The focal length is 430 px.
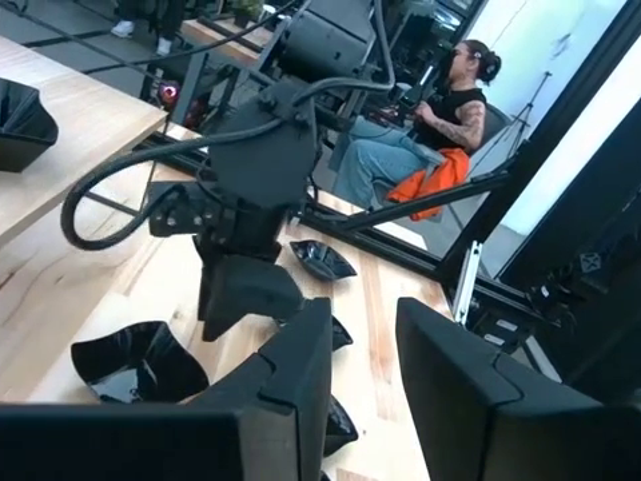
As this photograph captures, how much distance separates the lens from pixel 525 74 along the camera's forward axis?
343.7cm

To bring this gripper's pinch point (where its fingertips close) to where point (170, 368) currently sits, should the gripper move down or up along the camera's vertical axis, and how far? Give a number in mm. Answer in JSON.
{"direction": "down", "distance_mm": 91}

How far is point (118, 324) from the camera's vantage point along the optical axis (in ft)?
1.377

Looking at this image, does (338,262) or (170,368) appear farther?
(338,262)

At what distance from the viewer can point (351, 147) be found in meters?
2.327

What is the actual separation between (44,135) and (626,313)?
2498mm

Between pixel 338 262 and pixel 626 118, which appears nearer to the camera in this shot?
pixel 338 262

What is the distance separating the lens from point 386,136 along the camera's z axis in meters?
2.310

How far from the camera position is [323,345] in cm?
8.1

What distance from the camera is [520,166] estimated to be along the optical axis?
69.8 centimetres

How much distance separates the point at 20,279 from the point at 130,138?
0.557 ft

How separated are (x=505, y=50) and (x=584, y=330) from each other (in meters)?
2.310

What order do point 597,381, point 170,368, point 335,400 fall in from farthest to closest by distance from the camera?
point 597,381, point 335,400, point 170,368

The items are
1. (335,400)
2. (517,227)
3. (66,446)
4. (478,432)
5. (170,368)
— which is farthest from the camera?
(517,227)

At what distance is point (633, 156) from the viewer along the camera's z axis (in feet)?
7.583

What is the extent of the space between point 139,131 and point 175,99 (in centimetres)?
191.8

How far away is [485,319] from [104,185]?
712 mm

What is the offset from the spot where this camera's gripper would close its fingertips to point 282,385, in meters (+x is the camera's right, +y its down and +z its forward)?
(-0.017, 0.001, -0.046)

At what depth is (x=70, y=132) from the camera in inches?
14.81

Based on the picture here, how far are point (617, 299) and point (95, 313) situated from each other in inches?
96.67

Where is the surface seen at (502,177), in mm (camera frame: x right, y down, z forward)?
(301, -105, 708)

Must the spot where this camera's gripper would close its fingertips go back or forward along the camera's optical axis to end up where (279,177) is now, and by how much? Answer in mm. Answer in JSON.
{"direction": "forward", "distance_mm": 171}

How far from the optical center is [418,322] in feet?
0.291

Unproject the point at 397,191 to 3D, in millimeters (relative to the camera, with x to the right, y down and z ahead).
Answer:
(429, -272, 2417)

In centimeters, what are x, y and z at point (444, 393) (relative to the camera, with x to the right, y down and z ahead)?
(2.1, 2.7, 7.4)

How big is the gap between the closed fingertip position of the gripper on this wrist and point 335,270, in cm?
53.5
